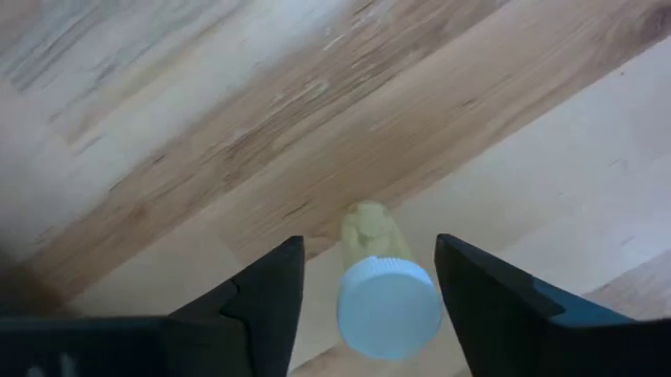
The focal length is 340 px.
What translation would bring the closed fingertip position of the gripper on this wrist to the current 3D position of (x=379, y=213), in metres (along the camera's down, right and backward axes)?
(-0.011, 0.005, -0.023)

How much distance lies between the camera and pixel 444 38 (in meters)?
0.12

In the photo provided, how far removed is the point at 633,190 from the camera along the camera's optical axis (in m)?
0.14

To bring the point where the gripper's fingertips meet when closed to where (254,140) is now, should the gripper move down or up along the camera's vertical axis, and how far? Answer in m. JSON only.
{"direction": "up", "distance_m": 0.039}

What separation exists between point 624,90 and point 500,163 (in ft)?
0.17

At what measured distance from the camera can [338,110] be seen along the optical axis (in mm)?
128

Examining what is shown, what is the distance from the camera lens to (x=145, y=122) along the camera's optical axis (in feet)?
0.41

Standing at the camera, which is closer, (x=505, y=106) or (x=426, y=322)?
(x=426, y=322)

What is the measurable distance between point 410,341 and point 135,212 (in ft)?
0.38

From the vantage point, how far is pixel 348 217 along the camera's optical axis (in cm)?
13.8

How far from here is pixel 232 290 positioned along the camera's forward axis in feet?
0.23

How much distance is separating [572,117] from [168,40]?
0.15 meters

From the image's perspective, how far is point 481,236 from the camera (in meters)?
0.14

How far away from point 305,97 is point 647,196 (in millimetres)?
148

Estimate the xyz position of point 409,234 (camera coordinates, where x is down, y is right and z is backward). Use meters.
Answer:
(0.018, 0.030, -0.144)

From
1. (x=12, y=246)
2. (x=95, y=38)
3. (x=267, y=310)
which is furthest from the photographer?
(x=12, y=246)

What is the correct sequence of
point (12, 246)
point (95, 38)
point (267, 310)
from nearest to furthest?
point (267, 310), point (95, 38), point (12, 246)

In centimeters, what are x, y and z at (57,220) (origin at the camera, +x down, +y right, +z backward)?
(1.2, -11.5, -13.6)

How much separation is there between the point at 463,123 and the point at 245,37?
8.6 cm

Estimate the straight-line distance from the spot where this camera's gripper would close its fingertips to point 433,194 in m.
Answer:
0.04

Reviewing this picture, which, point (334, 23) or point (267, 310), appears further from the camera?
point (334, 23)

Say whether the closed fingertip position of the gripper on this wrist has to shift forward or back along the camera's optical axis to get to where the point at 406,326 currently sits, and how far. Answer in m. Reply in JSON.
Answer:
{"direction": "back", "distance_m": 0.025}

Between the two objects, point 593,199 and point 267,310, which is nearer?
point 267,310

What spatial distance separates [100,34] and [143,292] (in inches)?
4.08

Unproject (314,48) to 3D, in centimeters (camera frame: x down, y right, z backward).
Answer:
(-5.1, -0.9, -12.1)

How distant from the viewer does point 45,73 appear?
118 millimetres

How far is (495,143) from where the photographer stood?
13.3cm
